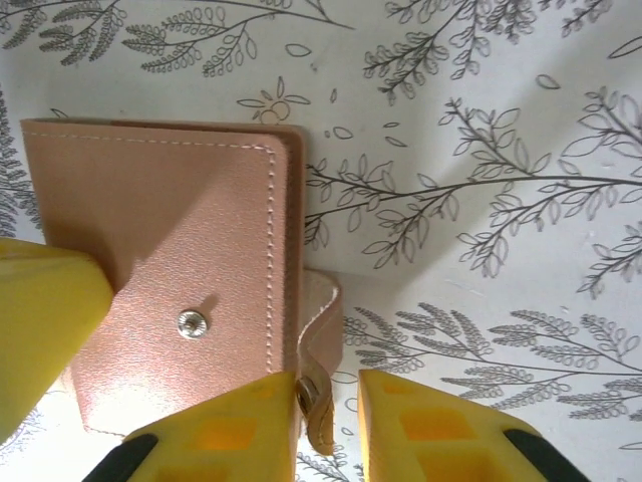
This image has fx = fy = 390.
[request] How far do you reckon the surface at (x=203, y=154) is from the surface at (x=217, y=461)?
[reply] approx. 0.066 meters
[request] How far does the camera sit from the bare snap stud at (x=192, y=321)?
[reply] approx. 0.109 meters
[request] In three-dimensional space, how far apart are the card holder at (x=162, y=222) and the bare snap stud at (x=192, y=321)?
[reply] approx. 0.029 meters
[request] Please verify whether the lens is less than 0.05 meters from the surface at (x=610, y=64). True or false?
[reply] false
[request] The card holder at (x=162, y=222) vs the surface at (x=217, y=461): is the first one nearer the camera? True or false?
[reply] false
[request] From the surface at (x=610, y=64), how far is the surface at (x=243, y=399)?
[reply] approx. 0.109 meters
